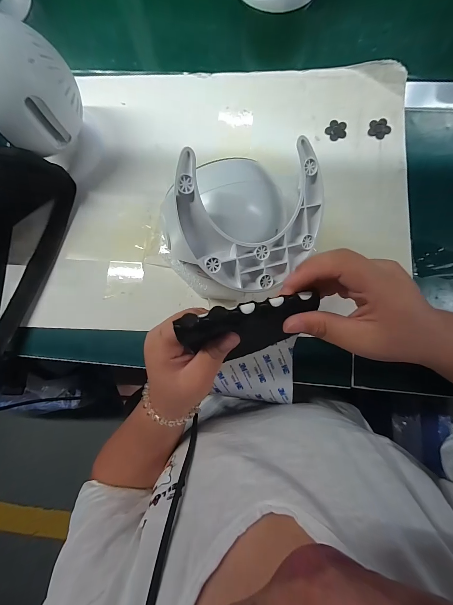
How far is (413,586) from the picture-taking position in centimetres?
15.4

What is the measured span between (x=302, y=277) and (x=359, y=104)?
0.315m

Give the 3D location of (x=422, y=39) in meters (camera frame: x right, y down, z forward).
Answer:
(0.325, -0.434, 0.436)

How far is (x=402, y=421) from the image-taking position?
47.5 centimetres

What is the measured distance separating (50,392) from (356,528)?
84.5 centimetres

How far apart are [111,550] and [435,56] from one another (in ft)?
2.542

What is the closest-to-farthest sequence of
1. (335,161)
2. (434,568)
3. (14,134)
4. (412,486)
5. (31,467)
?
1. (434,568)
2. (412,486)
3. (14,134)
4. (335,161)
5. (31,467)

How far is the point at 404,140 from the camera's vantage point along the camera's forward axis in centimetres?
32.6

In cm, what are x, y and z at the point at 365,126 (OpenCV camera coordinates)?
(17.6, -22.1, 33.2)

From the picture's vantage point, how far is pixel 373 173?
32.8cm

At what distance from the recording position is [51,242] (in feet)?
1.102

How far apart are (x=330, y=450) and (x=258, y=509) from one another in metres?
0.078

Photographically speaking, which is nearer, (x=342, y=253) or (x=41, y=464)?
(x=342, y=253)

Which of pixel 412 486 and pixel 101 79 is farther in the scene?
pixel 101 79

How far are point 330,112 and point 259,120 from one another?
92 millimetres

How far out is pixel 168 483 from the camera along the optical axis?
24.3 centimetres

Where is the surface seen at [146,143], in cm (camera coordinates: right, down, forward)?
(-10.5, -21.0, 34.9)

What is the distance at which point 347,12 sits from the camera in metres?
0.473

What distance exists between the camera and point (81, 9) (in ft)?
2.034

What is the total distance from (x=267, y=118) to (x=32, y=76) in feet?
0.835

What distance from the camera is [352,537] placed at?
18.1 cm

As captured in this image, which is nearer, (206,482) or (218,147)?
(206,482)

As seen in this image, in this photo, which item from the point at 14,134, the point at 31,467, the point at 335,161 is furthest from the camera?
the point at 31,467
